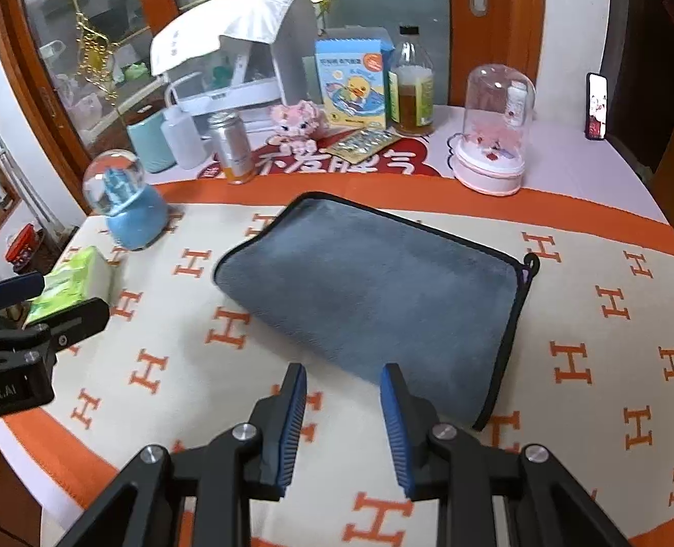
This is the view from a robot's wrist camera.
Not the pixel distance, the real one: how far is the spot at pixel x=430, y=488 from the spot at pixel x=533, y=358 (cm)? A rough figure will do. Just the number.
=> 25
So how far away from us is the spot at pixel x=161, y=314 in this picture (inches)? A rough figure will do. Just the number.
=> 13
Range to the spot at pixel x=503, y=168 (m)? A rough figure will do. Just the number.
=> 0.36
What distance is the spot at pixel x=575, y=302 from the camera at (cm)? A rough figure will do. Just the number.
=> 27
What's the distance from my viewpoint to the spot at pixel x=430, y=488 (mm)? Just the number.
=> 61
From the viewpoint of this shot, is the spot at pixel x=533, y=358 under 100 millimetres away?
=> No
